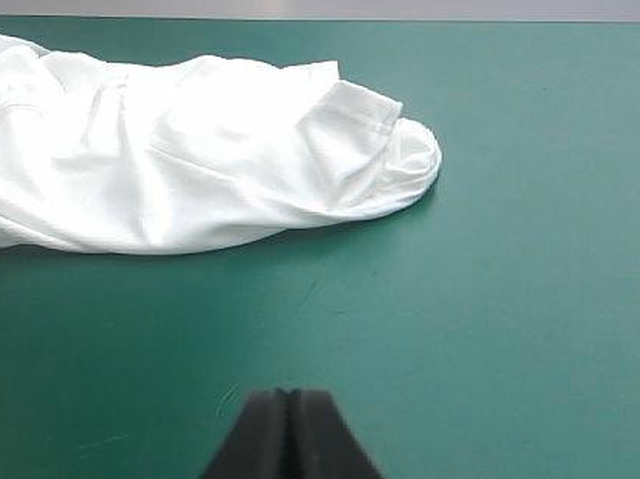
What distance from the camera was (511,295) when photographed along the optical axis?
41.1cm

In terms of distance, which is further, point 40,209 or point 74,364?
point 40,209

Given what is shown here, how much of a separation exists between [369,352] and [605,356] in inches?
4.41

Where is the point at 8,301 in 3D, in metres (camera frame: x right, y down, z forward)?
(-0.173, 0.034, 0.412)

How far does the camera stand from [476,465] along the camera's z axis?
0.323m

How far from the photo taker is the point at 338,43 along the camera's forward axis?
0.699 meters

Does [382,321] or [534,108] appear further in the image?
[534,108]

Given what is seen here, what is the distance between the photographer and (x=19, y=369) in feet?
1.217

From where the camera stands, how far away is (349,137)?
49.9 centimetres

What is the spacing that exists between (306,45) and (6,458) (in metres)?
0.480

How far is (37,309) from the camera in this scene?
407 millimetres

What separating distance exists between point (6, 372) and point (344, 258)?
0.192 m

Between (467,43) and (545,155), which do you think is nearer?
(545,155)

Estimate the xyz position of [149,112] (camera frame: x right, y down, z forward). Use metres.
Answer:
(-0.119, -0.088, 0.524)

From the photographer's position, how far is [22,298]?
414 mm

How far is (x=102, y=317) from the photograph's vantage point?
401 millimetres

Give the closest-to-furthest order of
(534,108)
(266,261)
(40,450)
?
1. (40,450)
2. (266,261)
3. (534,108)

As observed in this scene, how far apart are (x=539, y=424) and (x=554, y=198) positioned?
186 mm

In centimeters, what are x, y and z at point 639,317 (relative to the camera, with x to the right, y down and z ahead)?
(16.1, 3.9, 39.7)

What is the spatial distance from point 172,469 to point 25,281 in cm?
16.7

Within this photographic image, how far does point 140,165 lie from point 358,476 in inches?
16.74

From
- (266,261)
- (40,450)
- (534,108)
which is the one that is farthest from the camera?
(534,108)

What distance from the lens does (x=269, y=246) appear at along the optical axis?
45.0 centimetres
